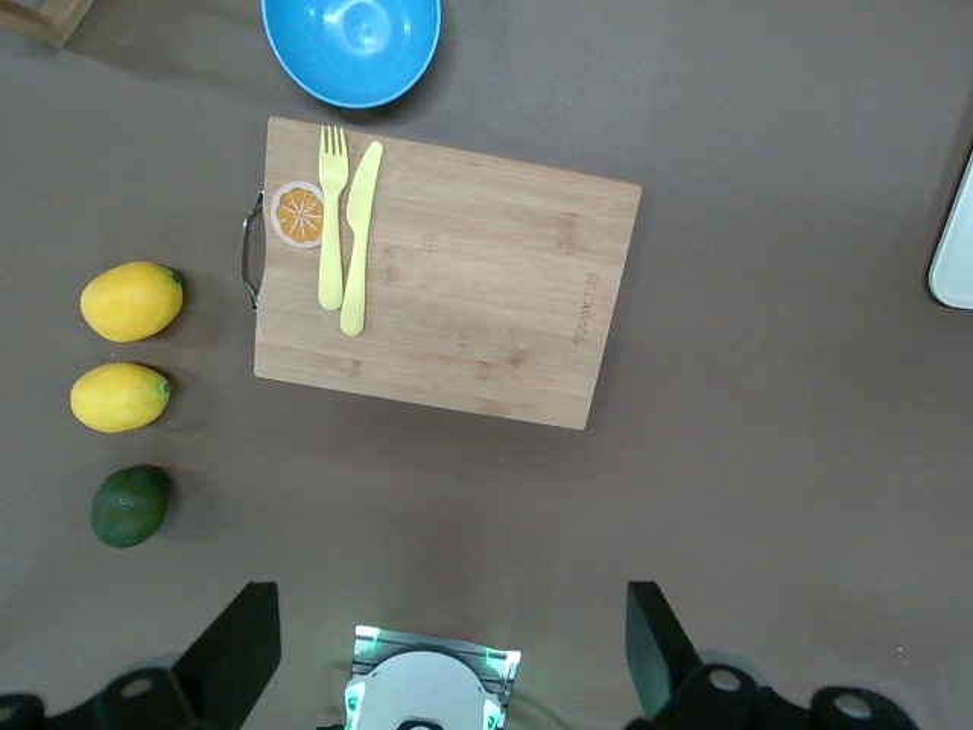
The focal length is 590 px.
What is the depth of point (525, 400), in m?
0.573
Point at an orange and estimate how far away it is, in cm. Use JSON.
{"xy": [298, 201], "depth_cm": 51.0}
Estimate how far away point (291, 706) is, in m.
0.693
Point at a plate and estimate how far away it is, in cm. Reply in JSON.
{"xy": [356, 53], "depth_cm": 48.0}
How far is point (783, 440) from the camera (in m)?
0.602
